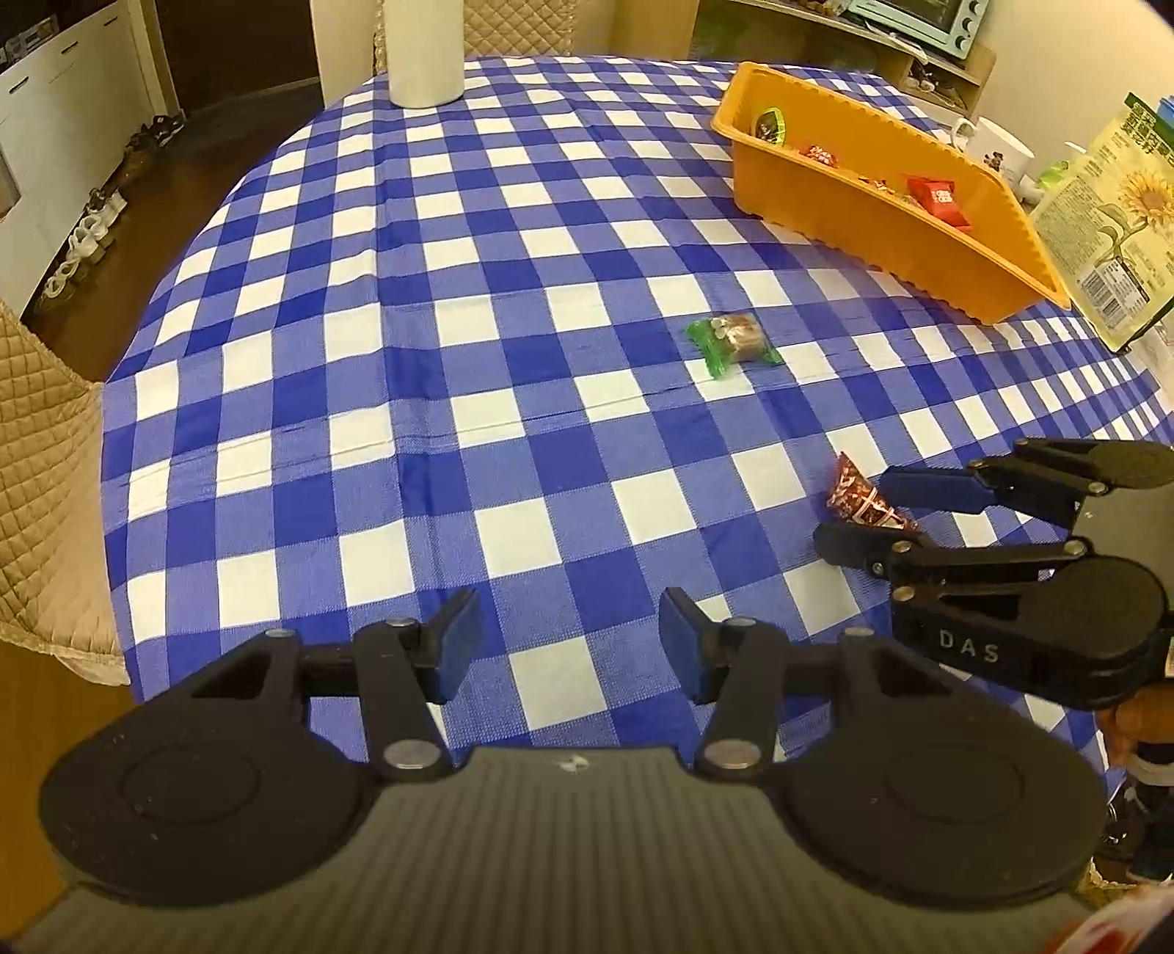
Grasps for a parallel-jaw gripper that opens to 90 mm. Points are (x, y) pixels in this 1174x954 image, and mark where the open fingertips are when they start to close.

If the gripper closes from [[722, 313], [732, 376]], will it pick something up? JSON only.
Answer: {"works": true}

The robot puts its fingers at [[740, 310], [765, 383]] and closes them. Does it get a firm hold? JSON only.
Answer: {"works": true}

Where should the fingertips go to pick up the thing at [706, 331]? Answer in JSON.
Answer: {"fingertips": [[723, 312], [742, 379]]}

